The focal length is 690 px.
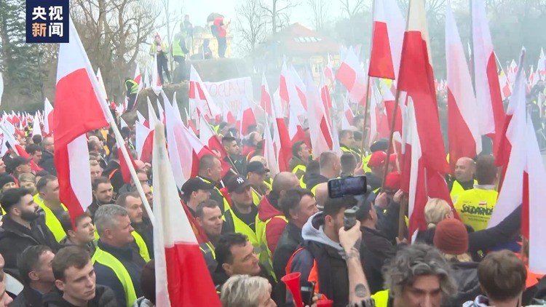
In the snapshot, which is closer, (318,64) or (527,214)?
(527,214)

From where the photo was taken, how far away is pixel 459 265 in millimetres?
3609

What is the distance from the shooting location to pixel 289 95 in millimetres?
10453

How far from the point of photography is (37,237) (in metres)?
5.53

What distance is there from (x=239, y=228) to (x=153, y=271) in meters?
2.27

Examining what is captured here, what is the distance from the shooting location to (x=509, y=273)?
289 centimetres

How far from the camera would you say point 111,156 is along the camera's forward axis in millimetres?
10945

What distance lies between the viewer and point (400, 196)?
16.3 feet

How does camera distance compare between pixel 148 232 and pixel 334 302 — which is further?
pixel 148 232

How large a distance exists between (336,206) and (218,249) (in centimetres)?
84

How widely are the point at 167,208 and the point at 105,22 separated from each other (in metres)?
30.4

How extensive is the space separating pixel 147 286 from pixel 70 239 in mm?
1789

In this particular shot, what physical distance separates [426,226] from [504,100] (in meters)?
10.3

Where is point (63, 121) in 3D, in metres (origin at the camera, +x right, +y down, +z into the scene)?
(-1.47, -0.22, 4.89)

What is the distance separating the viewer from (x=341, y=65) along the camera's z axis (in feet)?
37.8

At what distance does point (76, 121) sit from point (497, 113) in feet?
11.7

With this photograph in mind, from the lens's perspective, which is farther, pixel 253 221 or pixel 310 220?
pixel 253 221

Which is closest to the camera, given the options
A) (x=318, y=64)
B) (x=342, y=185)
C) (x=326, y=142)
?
(x=342, y=185)

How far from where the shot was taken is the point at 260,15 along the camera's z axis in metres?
44.2

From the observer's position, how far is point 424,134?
4.79 m

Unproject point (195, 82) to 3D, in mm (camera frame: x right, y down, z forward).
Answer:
(-1379, -1262, 12359)

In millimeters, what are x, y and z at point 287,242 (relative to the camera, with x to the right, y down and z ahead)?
(99, 592, 4609)

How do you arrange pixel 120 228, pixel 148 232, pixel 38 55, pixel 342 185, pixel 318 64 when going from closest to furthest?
pixel 342 185, pixel 120 228, pixel 148 232, pixel 38 55, pixel 318 64
